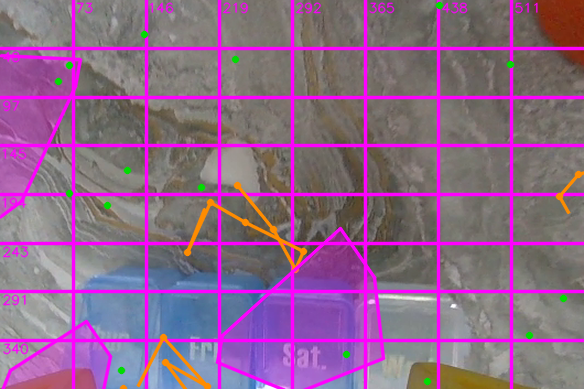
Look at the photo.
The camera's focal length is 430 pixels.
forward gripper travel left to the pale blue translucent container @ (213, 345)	3.1 centimetres
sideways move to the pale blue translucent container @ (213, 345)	1.1 centimetres to the left
